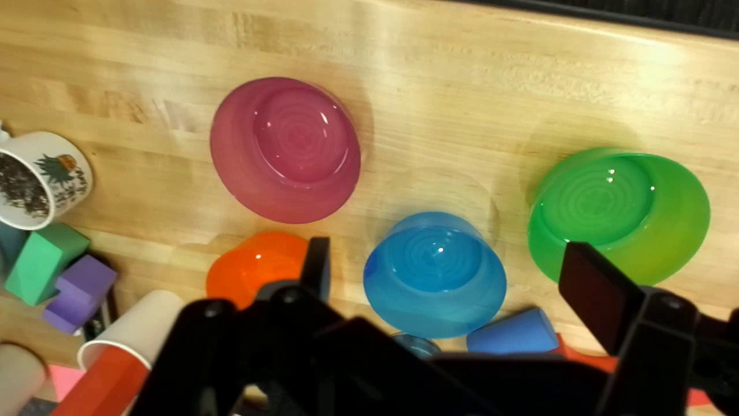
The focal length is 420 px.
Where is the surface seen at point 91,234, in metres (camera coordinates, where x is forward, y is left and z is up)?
(0.455, 0.299, -0.028)

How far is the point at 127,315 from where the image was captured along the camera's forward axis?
1.410 feet

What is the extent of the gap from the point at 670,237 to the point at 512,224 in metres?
0.12

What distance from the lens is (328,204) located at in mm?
353

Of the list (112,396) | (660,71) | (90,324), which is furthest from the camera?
(90,324)

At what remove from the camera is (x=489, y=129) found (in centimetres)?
33.6

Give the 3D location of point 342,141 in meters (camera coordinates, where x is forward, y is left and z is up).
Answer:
(0.356, 0.023, 0.056)

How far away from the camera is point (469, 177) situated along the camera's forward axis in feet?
1.18

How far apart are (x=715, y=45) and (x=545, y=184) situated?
139 mm

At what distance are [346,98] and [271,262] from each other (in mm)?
188

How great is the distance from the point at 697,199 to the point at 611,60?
114 millimetres

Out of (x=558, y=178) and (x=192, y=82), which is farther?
(x=192, y=82)

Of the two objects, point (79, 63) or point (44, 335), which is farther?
point (44, 335)

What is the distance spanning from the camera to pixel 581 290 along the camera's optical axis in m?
0.14

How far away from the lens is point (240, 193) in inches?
14.09

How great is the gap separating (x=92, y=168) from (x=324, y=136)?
0.24 metres

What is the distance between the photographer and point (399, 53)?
0.32 metres

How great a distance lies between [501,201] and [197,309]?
0.30 m

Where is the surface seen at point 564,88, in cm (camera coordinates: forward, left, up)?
(31.3, -14.4, 8.8)

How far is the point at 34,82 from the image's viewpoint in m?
0.38

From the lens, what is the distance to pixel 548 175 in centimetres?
33.3

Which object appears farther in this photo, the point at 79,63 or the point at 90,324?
the point at 90,324

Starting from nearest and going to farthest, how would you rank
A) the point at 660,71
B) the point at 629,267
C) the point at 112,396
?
the point at 660,71 → the point at 629,267 → the point at 112,396
